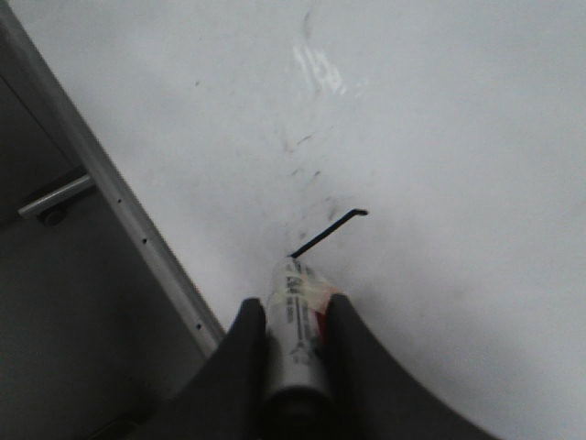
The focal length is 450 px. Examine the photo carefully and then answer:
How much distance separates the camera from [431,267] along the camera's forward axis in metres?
0.17

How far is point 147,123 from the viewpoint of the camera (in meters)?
0.26

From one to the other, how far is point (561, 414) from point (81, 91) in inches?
12.27

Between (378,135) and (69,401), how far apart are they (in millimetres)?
1152

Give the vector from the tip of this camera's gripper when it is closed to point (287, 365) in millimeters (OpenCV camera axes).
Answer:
(-3, 0, -25)

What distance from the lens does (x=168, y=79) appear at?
251mm

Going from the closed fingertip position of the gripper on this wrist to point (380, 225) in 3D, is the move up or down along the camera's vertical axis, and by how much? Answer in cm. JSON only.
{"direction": "up", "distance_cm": 2.6}

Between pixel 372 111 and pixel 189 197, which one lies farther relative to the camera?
pixel 189 197

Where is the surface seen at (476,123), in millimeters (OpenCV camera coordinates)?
(64, -31, 160)

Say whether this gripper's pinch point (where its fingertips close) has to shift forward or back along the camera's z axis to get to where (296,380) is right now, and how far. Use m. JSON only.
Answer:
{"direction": "back", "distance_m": 0.029}

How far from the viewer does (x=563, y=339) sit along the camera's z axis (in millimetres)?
148

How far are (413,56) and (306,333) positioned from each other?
0.12 meters

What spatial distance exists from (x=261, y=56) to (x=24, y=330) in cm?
119.6

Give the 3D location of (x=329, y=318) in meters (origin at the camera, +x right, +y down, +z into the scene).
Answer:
(0.007, 0.024, 0.100)

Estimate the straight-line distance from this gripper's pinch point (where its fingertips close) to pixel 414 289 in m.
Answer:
0.07

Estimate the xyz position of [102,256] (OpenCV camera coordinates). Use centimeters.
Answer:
(-51.5, 12.1, 119.4)

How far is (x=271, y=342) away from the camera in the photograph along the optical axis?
104mm

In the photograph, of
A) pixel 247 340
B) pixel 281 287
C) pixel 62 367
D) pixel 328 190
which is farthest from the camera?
pixel 62 367

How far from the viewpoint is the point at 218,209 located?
23.2cm

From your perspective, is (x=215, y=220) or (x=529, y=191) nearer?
(x=529, y=191)

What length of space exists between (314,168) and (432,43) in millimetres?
68

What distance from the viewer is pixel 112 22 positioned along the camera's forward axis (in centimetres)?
27.8

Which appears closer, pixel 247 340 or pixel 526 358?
pixel 247 340

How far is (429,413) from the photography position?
2.61 inches

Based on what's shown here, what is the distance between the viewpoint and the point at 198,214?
241 mm

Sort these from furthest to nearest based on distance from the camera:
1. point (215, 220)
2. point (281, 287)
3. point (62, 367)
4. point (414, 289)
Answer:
point (62, 367) > point (215, 220) > point (414, 289) > point (281, 287)
